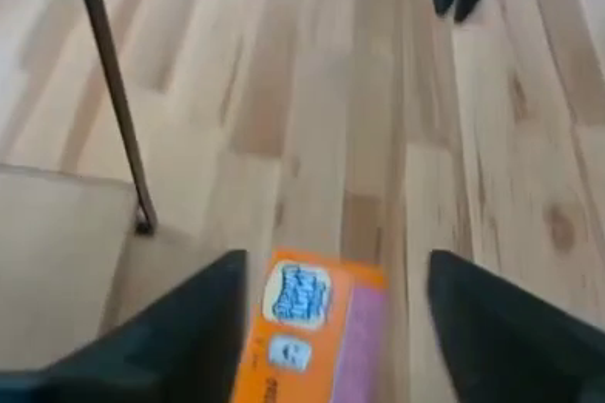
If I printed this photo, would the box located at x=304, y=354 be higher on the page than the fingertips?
No.
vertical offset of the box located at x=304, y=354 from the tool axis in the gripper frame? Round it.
It's 5 centimeters down in the gripper's frame.
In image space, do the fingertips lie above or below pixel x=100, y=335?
The fingertips appear above pixel x=100, y=335 in the 2D image.
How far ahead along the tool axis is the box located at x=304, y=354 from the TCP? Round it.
Something like 4 centimeters.
